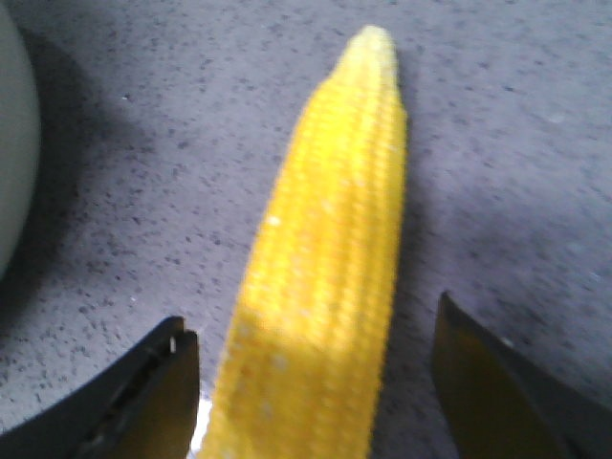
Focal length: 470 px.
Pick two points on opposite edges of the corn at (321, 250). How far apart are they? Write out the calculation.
Actual size ≈ 4.7 cm
Endpoints: (258, 235), (395, 268)
Size in the image = √((395 − 258)² + (268 − 235)²) = 141 px
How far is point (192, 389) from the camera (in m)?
0.11
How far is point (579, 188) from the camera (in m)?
0.18
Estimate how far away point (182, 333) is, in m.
0.10
